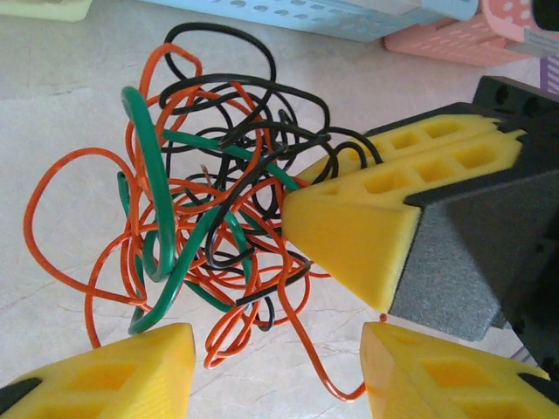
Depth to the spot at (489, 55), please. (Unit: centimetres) approx. 32.1 cm
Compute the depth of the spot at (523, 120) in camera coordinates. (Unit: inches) approx. 3.8 in
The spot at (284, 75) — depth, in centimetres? approx. 23.3 cm
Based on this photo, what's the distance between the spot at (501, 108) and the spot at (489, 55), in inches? approx. 10.2 in
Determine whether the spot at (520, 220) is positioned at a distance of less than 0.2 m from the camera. yes
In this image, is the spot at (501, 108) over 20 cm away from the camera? no
